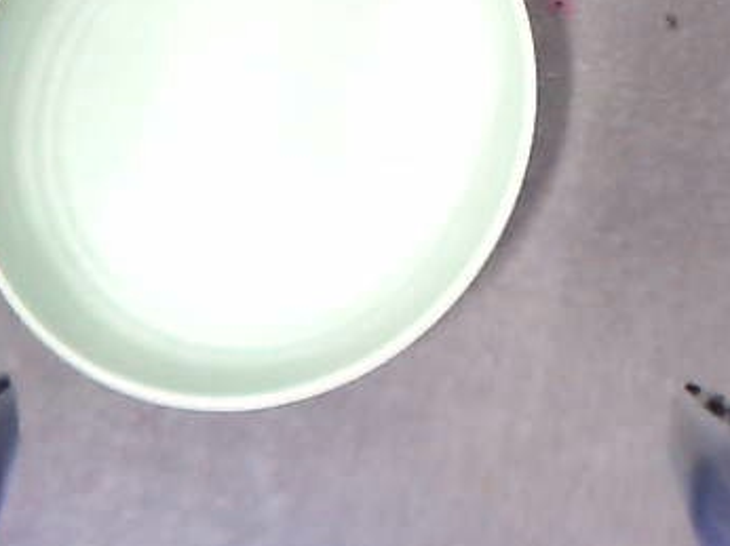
Does the green plate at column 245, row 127 lie on the left-hand or right-hand side of the gripper? Use a full sentence. Answer: Relative to the end effector, the green plate falls on the left.
How far forward of the tool tip is the green plate, along the tool axis in cm? Use a full sentence. Answer: Along the tool axis, the green plate sits beyond the tool tip by 21.4 centimeters.
